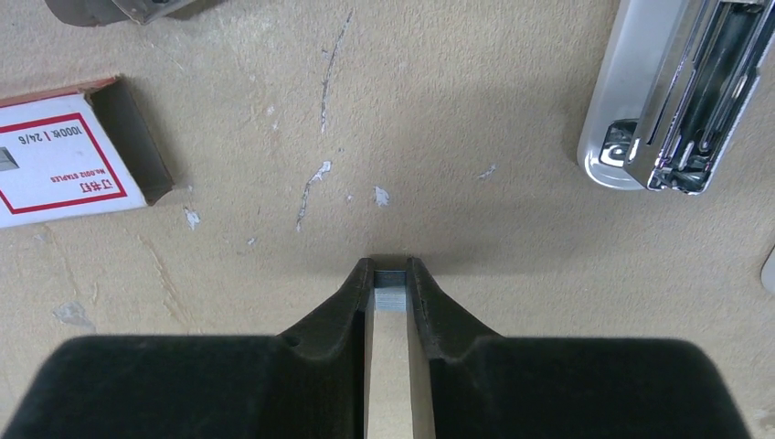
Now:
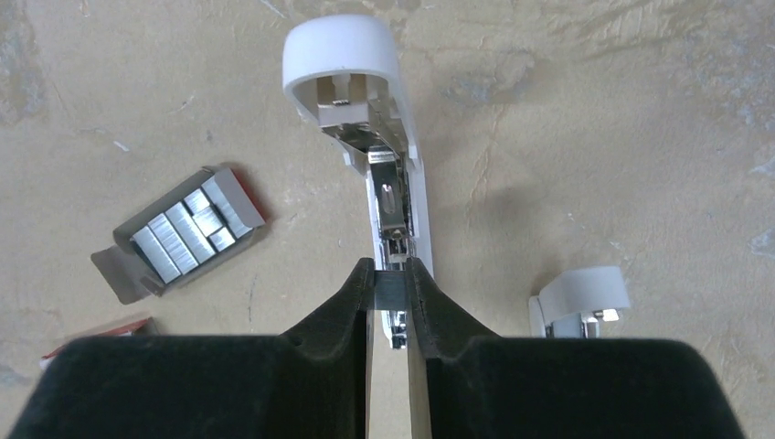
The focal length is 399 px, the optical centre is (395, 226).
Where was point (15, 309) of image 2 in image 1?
out of view
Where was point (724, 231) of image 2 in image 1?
out of view
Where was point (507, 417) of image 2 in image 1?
on the gripper
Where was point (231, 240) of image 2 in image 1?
out of view
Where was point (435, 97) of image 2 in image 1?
out of view
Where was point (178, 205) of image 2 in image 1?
out of view
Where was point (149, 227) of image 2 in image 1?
out of view
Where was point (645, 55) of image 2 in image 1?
out of view
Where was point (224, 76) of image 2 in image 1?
out of view
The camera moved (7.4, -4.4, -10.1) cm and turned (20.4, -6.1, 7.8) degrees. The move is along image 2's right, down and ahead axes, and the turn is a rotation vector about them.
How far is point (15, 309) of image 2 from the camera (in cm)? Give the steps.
In image 1: out of view, so can't triangulate
Depth ≈ 24.6 cm
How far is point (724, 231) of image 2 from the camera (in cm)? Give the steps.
In image 1: out of view, so can't triangulate
Depth ≈ 19.6 cm
